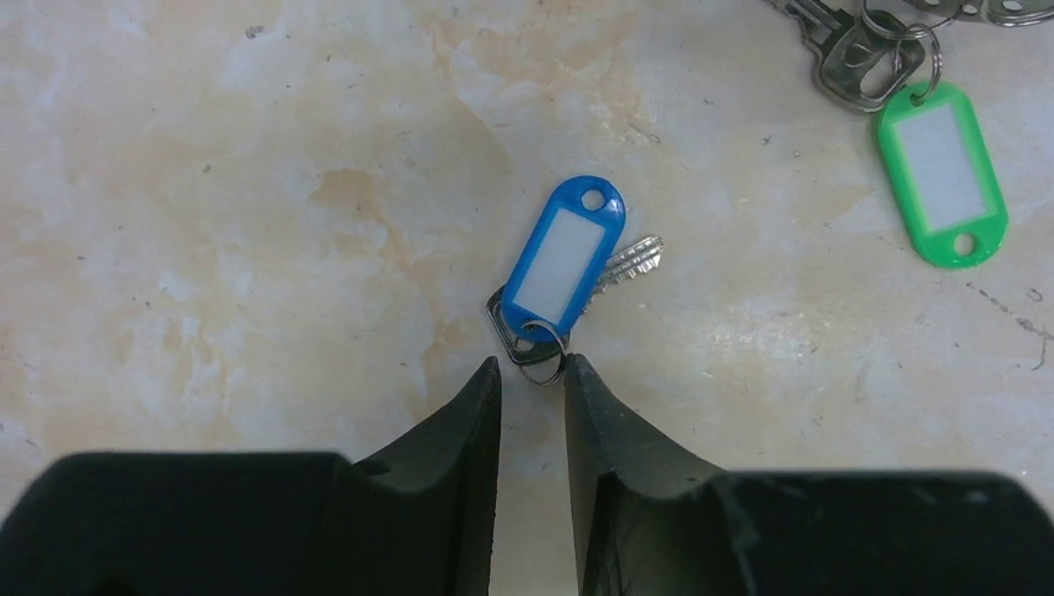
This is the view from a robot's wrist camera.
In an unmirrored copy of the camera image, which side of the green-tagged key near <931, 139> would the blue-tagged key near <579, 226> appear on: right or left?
left
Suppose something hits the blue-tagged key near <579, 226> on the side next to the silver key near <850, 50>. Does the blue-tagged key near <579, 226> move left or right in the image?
left
